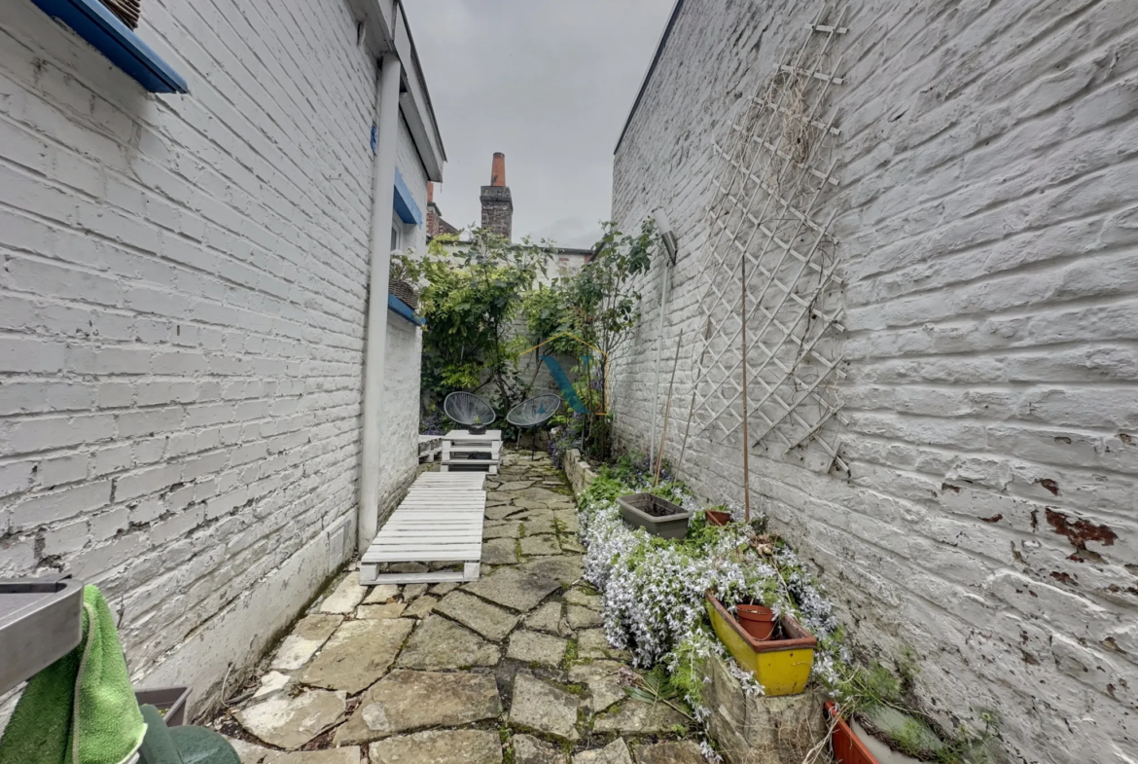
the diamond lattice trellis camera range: 2.2 m
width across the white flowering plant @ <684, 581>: 0.6 m
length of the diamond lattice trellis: 1.7 m
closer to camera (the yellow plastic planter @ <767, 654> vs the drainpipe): The yellow plastic planter
